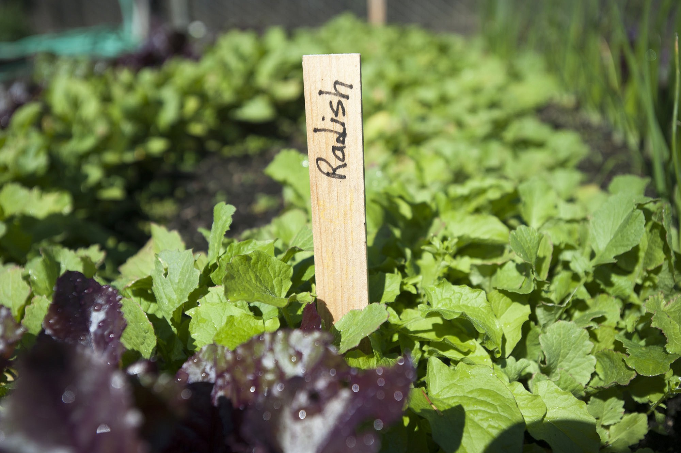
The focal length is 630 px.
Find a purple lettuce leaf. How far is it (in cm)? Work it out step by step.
Location: (86, 316)
Edges: (56, 284), (122, 354)
Size in pixels = sqrt((122 - 56)**2 + (354 - 284)**2) = 96 px
Physical size ~ 6.3 cm
Depth = focal length * physical size / size in pixels = 630 * 6.3 / 96 = 41.3 cm
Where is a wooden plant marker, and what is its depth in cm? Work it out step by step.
Location: (337, 182)
Edges: (331, 55), (341, 315)
Size in pixels = sqrt((341 - 331)**2 + (315 - 55)**2) = 260 px
Physical size ~ 17.5 cm
Depth = focal length * physical size / size in pixels = 630 * 17.5 / 260 = 42.4 cm
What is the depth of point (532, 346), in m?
0.497
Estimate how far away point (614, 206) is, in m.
0.517
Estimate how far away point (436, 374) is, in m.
0.433
